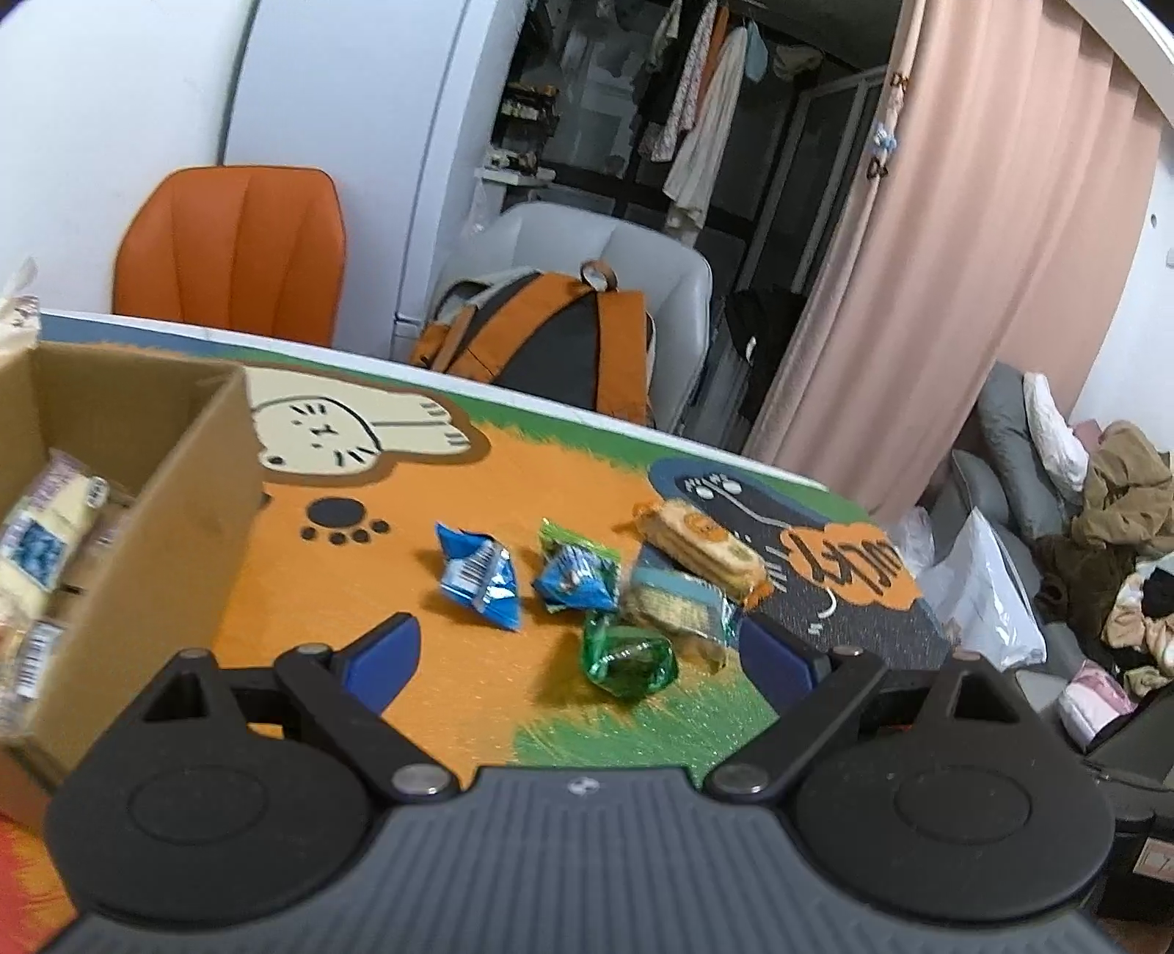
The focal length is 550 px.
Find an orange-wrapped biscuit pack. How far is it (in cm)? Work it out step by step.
Pixel: (674, 528)
Edges: (643, 505), (769, 593)
Apparent size = sqrt((769 - 643)^2 + (593 - 505)^2) = 154 px
Actual size ≈ 10.2 cm
Depth = focal length * actual size / apparent size = 550 * 10.2 / 154 = 36.4 cm
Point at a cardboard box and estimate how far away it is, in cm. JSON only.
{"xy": [161, 425], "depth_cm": 21.5}
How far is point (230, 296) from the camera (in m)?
0.840
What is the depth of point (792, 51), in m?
1.835
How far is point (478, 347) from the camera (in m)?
0.731
